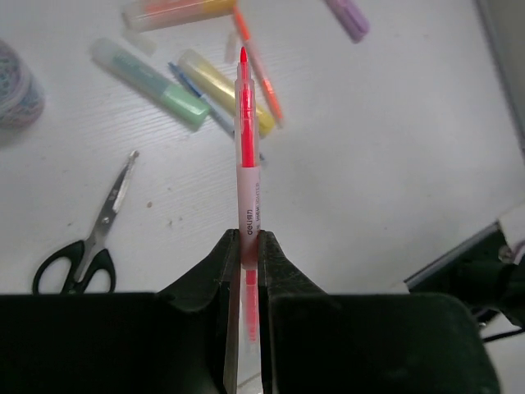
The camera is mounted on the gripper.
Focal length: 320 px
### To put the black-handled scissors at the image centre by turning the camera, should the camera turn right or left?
Left

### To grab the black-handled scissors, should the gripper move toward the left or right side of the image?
Left

